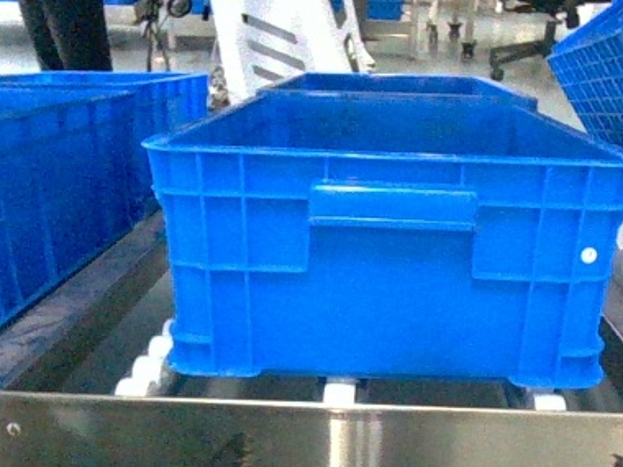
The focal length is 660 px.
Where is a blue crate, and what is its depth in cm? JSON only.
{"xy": [384, 238], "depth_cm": 42.1}
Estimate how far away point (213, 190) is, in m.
0.41
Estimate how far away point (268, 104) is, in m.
0.78
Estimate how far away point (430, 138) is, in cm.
79.6
